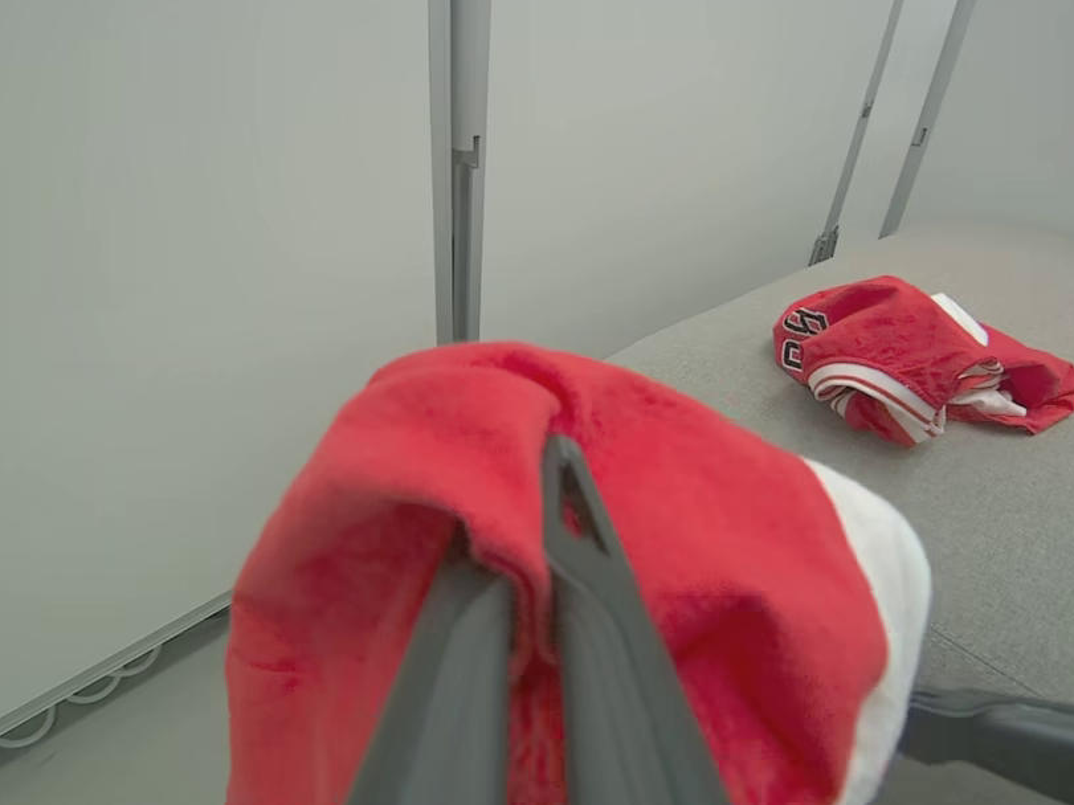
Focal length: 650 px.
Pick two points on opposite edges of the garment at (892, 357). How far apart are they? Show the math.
True size ≈ 21.2 cm
Edge pixels: (793, 303), (1033, 434)
Apparent size = √((1033 − 793)² + (434 − 303)²) = 273 px
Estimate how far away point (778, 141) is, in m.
1.16
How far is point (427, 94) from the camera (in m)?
0.62
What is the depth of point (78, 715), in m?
0.65
